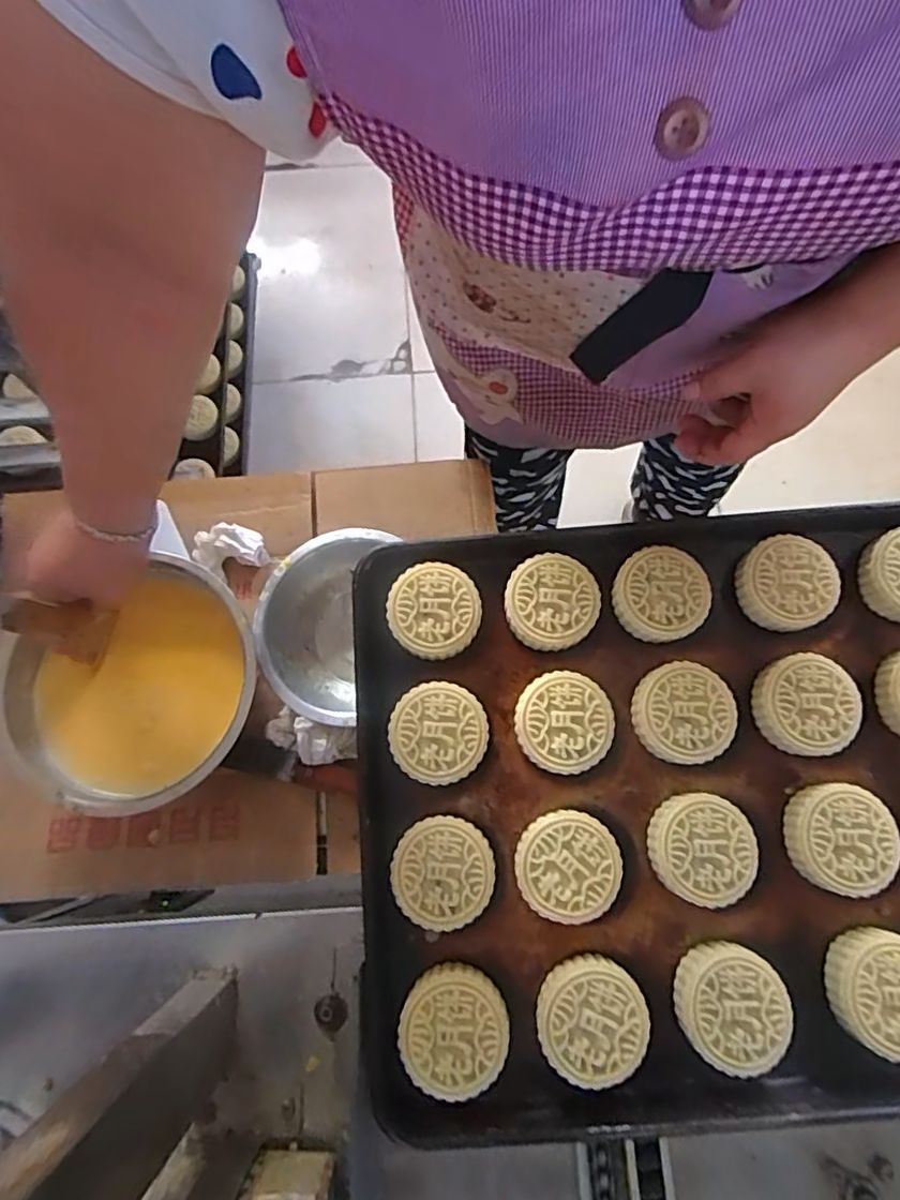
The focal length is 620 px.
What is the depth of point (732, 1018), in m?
0.399
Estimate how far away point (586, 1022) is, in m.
0.398
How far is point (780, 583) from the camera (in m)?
0.466
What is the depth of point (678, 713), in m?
0.447
